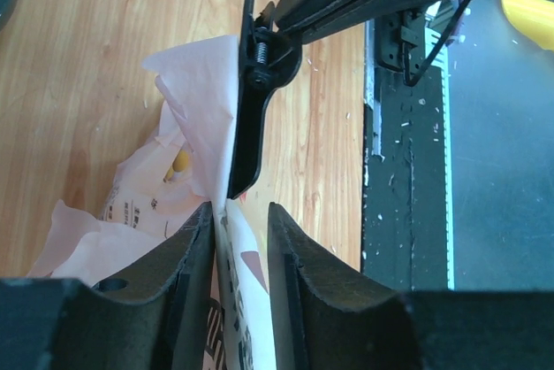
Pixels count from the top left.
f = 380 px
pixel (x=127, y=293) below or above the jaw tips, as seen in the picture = below
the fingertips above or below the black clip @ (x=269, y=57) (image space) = below
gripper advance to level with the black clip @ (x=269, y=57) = 4.1 cm
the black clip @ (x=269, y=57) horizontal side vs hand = right
